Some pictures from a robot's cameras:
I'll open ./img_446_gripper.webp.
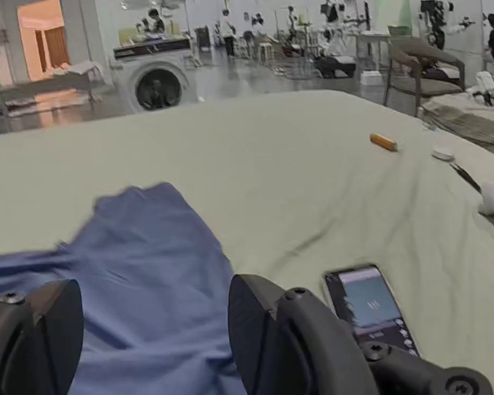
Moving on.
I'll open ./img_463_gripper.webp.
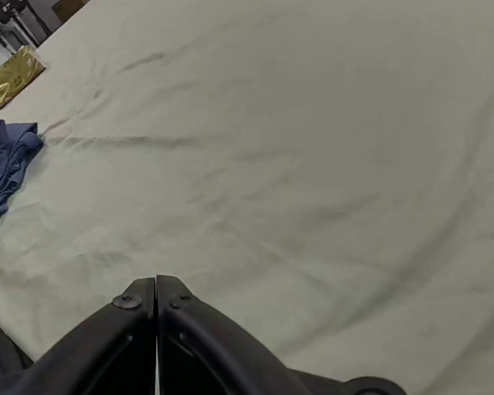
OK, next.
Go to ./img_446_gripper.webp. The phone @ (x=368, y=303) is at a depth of 30 centimetres.
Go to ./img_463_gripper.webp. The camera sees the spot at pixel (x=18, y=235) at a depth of 24 centimetres.
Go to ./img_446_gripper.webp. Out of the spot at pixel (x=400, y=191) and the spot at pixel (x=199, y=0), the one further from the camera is the spot at pixel (x=199, y=0).
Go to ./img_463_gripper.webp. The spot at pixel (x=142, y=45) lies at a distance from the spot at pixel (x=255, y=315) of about 40 centimetres.
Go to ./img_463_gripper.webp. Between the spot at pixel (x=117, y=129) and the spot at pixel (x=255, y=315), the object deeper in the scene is the spot at pixel (x=117, y=129).
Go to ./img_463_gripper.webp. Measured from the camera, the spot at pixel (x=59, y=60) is 54 centimetres away.
